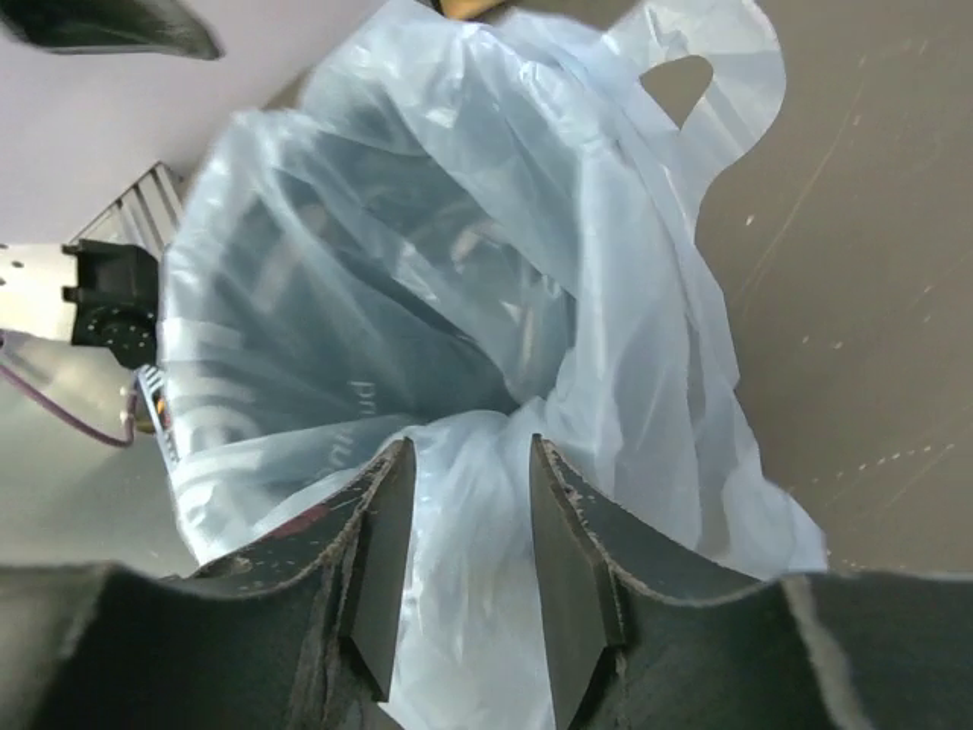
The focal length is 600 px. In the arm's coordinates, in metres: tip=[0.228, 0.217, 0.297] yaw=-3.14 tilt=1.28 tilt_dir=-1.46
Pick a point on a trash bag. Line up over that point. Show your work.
Trash bag: at (441, 254)
Going straight down, the gripper lands at: (624, 551)
Offset right in the image ≈ -0.062 m
Offset up in the image ≈ 0.138 m
Image right, in the arm's axes = (cos(yaw), sin(yaw)) = (cos(-3.14), sin(-3.14)) = (-1.000, -0.002)
Image up, in the arm's axes = (-sin(yaw), cos(yaw)) = (0.002, -1.000)
Move = offset right × image right + offset up × image up = -0.062 × (-1.000, -0.002) + 0.138 × (0.002, -1.000) = (0.062, -0.138) m
Target = tip + move = (0.228, 0.217) + (0.062, -0.138) = (0.290, 0.079) m
Length of the move = √(0.062² + (-0.138)²) = 0.151 m
Lined up before moving (within 0.02 m)? 0.151 ≥ 0.02, so no
